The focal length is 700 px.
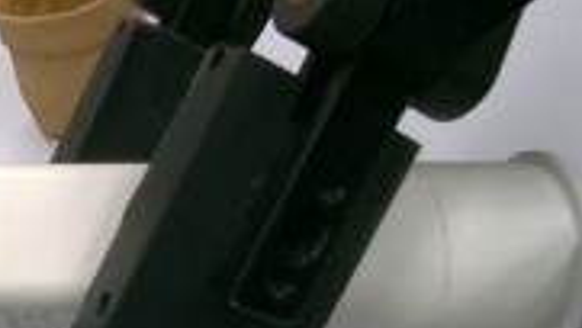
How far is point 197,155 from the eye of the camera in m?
0.07

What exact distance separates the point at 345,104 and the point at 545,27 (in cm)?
33.7

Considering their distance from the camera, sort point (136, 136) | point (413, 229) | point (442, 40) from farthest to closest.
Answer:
1. point (136, 136)
2. point (413, 229)
3. point (442, 40)

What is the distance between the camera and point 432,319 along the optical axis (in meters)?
0.09

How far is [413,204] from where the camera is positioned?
0.09 meters

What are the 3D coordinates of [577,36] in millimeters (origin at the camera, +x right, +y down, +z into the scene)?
(133, -61, 373)

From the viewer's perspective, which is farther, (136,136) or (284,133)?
(136,136)

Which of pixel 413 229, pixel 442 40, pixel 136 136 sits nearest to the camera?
pixel 442 40

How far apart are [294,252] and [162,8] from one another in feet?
0.19

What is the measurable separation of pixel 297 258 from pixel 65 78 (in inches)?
10.29

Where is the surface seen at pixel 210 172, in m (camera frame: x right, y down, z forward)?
(-0.008, 0.001, 0.069)

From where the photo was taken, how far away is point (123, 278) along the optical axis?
7.0 cm

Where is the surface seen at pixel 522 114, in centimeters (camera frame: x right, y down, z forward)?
(9.9, -2.2, 33.7)

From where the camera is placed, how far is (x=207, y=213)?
7.0 centimetres

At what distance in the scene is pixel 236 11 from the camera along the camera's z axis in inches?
4.60

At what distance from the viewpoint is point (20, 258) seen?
0.07 metres

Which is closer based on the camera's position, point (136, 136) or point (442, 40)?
point (442, 40)

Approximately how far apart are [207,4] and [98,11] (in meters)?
0.20

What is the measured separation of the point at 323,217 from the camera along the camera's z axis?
0.242 feet

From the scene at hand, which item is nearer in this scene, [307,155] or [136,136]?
[307,155]

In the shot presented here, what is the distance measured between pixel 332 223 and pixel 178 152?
0.057 feet

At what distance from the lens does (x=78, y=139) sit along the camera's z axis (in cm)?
10.5

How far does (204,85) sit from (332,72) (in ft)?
0.04
